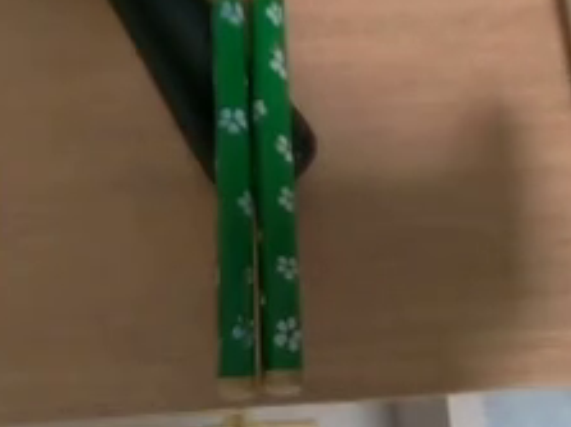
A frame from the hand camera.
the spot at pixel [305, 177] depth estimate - 18.5 centimetres
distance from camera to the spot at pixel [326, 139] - 18.8 centimetres
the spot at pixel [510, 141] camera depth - 19.1 centimetres
